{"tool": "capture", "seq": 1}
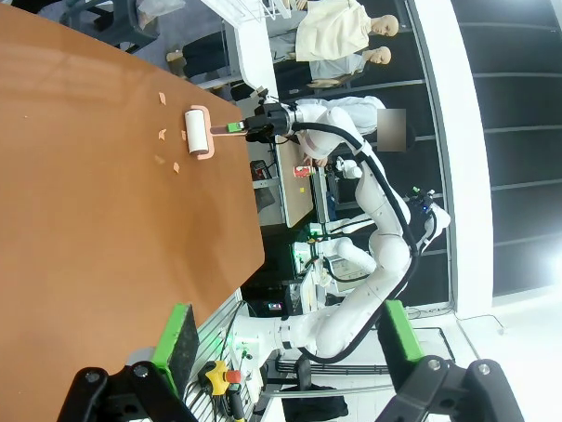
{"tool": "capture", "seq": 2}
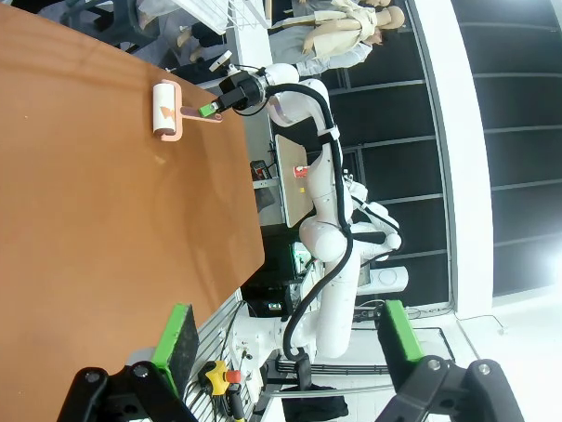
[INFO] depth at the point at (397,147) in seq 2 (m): 3.62
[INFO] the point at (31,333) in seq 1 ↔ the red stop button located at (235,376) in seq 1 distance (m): 0.66
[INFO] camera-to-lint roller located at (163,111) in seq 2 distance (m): 0.63
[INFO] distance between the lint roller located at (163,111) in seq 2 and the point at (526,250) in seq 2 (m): 4.37
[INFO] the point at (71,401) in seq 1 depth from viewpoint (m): 0.08
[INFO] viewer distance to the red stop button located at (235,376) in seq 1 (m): 0.85
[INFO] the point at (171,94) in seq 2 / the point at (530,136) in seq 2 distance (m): 4.15
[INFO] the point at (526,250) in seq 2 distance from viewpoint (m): 3.41
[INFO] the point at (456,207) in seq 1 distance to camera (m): 3.49
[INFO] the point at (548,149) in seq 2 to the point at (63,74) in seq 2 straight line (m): 4.56
